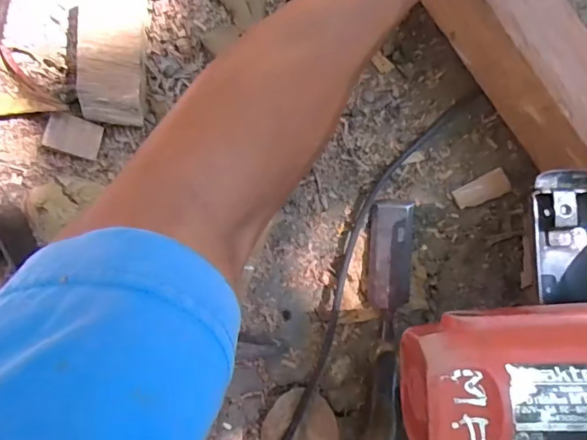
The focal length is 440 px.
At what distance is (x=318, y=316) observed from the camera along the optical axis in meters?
0.433

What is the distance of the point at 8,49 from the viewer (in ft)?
1.247

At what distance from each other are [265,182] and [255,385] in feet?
1.001

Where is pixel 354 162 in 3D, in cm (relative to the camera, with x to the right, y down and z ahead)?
(5.7, -5.4, 41.7)

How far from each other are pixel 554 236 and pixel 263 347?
249 millimetres

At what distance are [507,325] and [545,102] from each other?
0.182 m

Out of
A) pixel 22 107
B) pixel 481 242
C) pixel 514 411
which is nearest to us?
pixel 514 411

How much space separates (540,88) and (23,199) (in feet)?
1.449

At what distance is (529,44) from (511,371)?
226 mm

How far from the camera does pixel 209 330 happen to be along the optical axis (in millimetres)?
141

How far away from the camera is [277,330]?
0.428 m

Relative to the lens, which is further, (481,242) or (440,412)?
(481,242)

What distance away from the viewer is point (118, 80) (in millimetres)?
362

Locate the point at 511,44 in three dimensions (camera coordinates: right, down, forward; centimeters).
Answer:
(15.7, -12.6, 32.5)

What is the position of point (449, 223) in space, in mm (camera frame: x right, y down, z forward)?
(146, 3, 424)

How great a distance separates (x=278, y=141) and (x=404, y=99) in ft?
0.855

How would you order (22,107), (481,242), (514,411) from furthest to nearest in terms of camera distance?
(481,242)
(22,107)
(514,411)

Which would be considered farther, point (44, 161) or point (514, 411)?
point (44, 161)

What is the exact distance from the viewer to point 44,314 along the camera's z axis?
0.405 feet

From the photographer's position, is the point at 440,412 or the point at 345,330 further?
the point at 345,330

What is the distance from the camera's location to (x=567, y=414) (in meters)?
0.230

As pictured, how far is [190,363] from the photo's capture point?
134 mm

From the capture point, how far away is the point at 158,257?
141 millimetres
